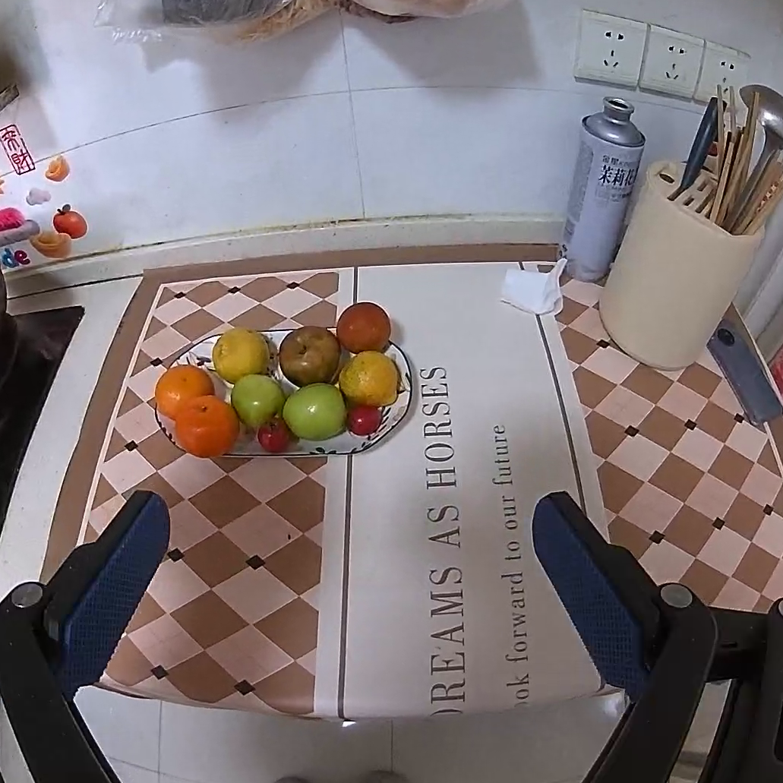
- If you read the photo like a line of English text, does the cream utensil holder at 680,275 come after or before the middle?
(a) before
(b) after
- (b) after
- When the wrist drifts left in the image from above the spray can at 604,191, is it going away from or toward the dark red-orange fruit at 364,328?
(a) away from
(b) toward
- (b) toward
- In image pixel coordinates, with x growing rightward, does the dark red-orange fruit at 364,328 have a smaller x value than the crumpled tissue at 535,290?
(a) no
(b) yes
- (b) yes
- In a left-right flipped copy of this picture, which side would the spray can at 604,191 be on relative to the brown apple at 309,355, right or left?
(a) left
(b) right
- (a) left
- A puck slides from the crumpled tissue at 535,290 horizontally toward the left border of the image. Will it go over the image's central vertical line?
(a) yes
(b) no
- (a) yes
